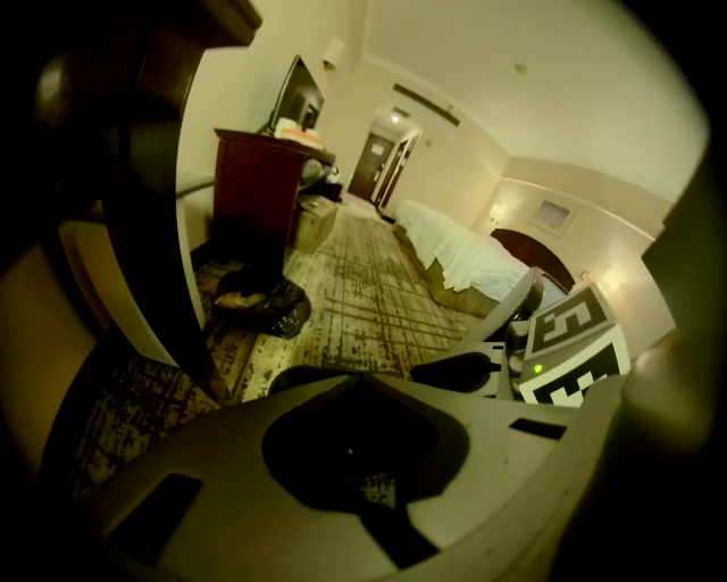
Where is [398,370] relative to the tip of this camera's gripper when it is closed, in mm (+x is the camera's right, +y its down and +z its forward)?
(178, 353, 649)

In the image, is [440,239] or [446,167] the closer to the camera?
[440,239]

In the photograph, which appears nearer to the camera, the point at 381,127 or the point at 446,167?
the point at 446,167

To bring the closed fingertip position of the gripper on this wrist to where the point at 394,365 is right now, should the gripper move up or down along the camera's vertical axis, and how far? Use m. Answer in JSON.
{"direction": "down", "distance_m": 0.336}

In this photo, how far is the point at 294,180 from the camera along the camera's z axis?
0.633 m

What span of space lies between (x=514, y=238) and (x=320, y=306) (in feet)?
11.802

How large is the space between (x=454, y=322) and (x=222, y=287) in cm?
157.1

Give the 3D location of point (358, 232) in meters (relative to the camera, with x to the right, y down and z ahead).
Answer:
(-0.008, -0.675, 2.142)

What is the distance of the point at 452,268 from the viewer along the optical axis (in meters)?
1.275

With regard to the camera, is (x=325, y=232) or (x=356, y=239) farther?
(x=356, y=239)

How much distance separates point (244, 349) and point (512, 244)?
12.822ft

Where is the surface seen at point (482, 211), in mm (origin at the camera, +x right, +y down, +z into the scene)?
(2804, -1666, 3248)

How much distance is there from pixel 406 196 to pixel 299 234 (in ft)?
9.299

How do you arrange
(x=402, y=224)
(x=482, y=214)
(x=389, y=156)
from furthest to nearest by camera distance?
1. (x=389, y=156)
2. (x=482, y=214)
3. (x=402, y=224)

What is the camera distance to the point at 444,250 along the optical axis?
1392mm

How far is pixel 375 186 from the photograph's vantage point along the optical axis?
4412 mm

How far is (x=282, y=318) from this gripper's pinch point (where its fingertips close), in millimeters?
641

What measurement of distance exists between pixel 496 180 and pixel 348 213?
3440 millimetres

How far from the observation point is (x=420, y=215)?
1.926 m

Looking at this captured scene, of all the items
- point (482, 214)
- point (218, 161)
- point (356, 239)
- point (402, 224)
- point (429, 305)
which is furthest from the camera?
point (482, 214)

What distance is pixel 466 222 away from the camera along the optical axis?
3.384 m

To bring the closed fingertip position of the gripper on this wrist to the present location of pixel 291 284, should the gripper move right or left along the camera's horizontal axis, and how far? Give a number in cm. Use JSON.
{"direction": "left", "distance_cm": 30.8}

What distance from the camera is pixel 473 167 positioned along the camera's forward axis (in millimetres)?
2775

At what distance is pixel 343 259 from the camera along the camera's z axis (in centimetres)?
140.3

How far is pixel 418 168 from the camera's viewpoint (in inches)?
113.50

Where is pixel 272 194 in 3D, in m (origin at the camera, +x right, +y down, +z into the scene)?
(-0.383, -0.398, 0.661)

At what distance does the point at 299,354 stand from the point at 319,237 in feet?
3.017
